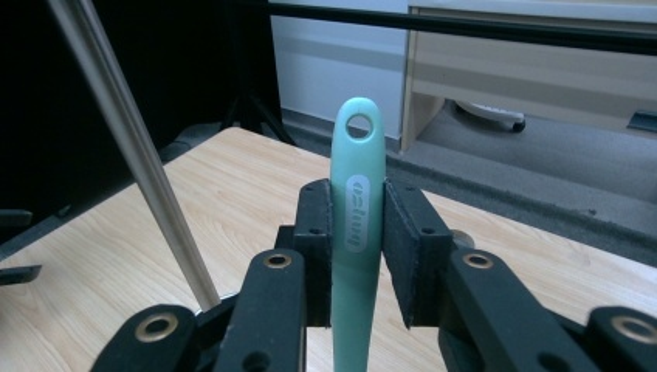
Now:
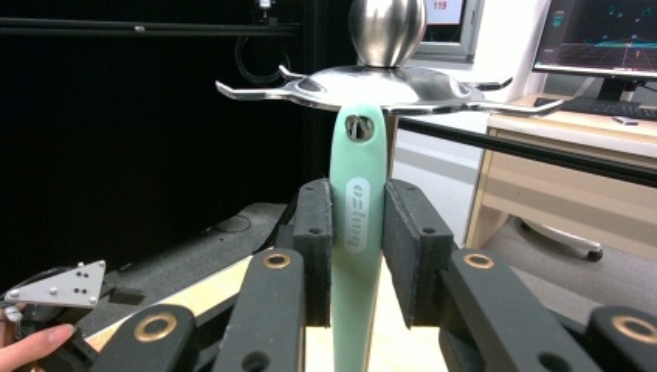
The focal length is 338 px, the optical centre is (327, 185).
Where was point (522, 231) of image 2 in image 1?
[457, 114]
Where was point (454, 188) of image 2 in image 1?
[382, 78]
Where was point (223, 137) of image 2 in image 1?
[134, 57]
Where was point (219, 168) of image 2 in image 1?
[139, 93]
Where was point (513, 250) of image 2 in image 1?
[448, 133]
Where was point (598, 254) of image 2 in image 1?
[522, 125]
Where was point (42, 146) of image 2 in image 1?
out of view
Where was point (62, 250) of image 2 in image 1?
out of view
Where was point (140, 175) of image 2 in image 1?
[46, 113]
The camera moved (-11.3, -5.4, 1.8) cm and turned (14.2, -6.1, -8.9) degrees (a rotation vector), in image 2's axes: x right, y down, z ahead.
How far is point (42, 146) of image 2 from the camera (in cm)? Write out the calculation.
Match in image 1: out of view, so can't triangulate
Depth by eye ≈ 114.1 cm
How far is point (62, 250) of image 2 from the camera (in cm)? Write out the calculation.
Match in image 1: out of view, so can't triangulate
Depth by eye ≈ 128.9 cm
